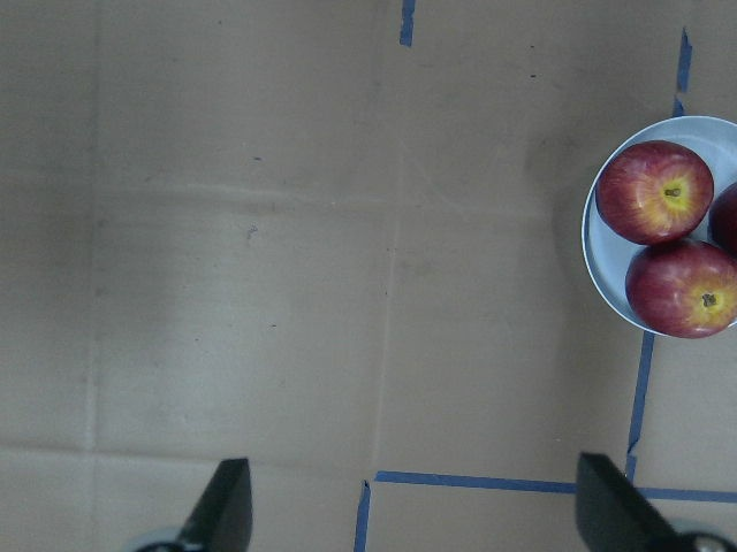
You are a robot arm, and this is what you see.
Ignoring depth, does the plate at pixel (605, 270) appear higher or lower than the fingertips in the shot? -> In the shot, the plate at pixel (605, 270) appears higher than the fingertips.
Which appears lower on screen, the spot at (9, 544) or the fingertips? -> In the shot, the spot at (9, 544) appears lower than the fingertips.
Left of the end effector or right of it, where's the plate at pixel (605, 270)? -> Relative to the gripper, the plate at pixel (605, 270) is on the right.
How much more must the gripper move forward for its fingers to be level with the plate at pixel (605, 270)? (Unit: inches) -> Along the gripper's pointing direction, the plate at pixel (605, 270) lies ahead of the fingertips by 12.0 inches.
